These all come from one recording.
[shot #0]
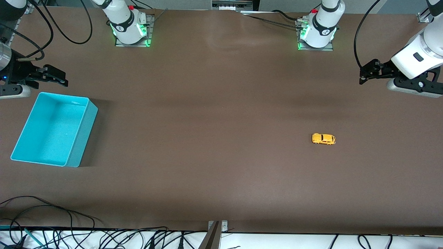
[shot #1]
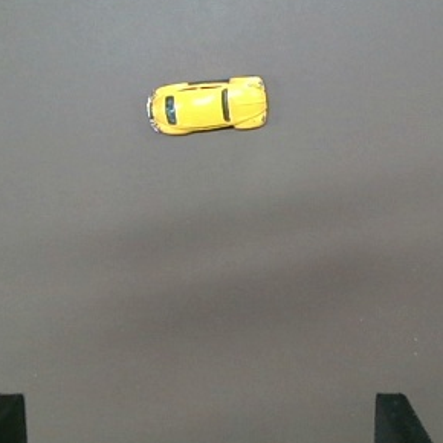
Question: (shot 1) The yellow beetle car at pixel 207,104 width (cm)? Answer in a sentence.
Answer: I'd say 4.3 centimetres.

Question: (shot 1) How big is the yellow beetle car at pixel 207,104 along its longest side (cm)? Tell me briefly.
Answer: around 11.0 centimetres

